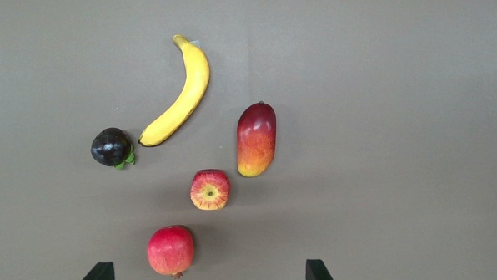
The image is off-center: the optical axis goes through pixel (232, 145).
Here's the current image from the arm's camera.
Where would the apple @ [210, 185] be in the camera's coordinate system (x right, y down, z forward)? Give x, y, z in mm.
(-35, 63, 506)
